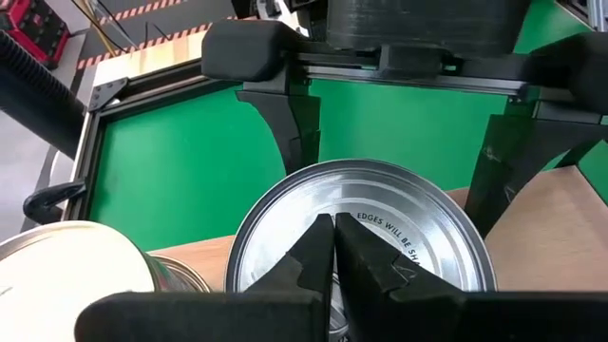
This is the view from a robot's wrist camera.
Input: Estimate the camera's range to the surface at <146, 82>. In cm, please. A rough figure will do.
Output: 47 cm
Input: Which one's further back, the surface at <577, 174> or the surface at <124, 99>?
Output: The surface at <124, 99>
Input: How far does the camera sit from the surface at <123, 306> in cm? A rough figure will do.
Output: 3 cm
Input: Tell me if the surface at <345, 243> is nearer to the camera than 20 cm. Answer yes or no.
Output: Yes
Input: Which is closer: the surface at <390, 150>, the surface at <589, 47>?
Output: The surface at <589, 47>
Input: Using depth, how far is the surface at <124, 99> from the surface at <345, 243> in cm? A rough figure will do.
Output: 49 cm
